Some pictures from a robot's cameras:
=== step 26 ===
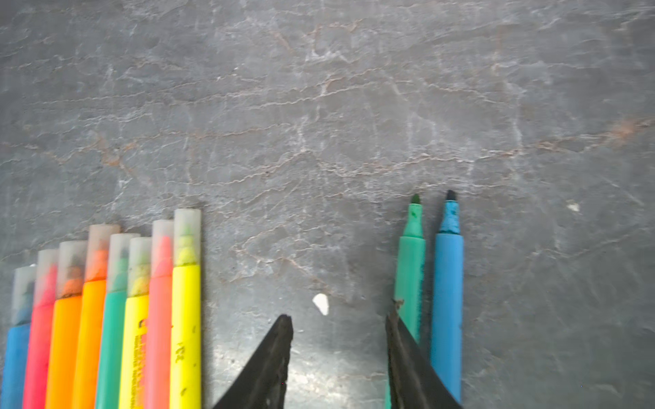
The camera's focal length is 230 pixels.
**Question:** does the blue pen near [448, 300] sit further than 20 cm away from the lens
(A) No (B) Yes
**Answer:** (A) No

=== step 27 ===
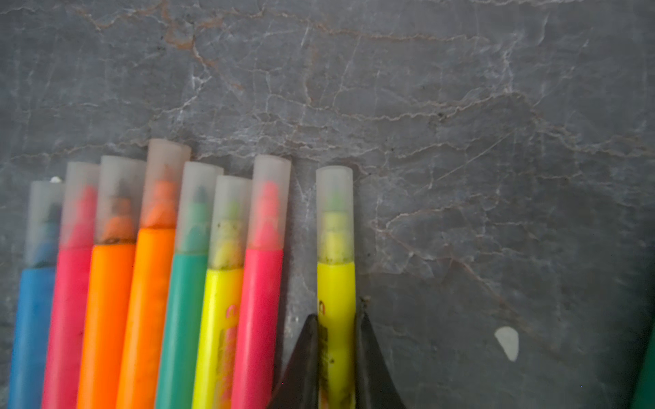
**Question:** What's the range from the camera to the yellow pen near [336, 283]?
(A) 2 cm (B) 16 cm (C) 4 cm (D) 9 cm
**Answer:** (D) 9 cm

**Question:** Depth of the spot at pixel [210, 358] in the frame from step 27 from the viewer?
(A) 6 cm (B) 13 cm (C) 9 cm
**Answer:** (C) 9 cm

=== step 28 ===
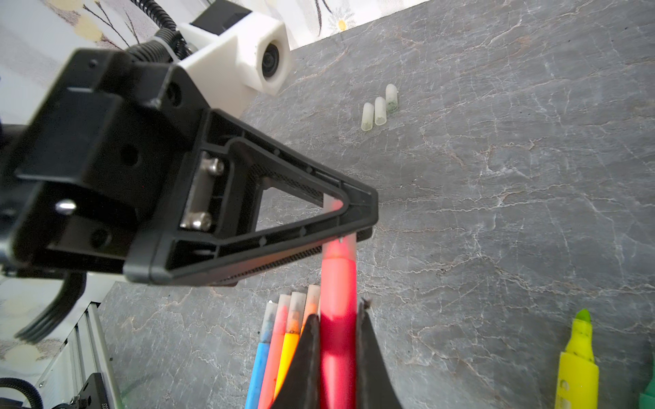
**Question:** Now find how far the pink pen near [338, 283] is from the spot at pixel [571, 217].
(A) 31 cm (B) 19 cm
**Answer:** (B) 19 cm

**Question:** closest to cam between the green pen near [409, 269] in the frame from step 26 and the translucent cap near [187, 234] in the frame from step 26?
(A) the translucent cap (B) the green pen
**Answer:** (B) the green pen

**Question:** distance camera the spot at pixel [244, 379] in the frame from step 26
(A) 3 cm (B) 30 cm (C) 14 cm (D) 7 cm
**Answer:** (D) 7 cm

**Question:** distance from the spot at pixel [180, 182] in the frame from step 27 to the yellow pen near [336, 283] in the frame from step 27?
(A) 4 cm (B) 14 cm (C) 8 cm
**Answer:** (C) 8 cm

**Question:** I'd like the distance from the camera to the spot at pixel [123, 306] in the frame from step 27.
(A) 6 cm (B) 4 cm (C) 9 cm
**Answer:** (C) 9 cm

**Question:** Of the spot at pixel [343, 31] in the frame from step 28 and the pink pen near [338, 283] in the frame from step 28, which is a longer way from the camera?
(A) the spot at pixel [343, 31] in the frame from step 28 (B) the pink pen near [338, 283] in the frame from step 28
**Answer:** (A) the spot at pixel [343, 31] in the frame from step 28

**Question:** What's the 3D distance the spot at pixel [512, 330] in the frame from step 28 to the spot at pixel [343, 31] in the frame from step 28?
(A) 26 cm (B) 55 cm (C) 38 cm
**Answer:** (B) 55 cm

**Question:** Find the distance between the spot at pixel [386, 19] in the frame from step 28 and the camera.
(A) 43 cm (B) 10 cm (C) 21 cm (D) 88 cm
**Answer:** (A) 43 cm

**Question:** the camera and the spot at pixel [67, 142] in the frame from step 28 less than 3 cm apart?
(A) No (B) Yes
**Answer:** (A) No

